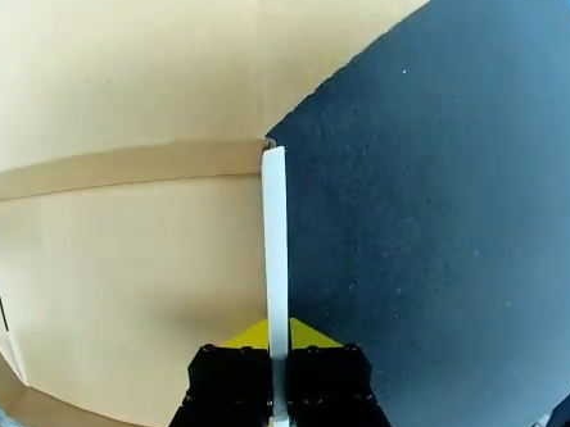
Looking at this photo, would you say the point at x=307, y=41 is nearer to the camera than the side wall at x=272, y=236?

no

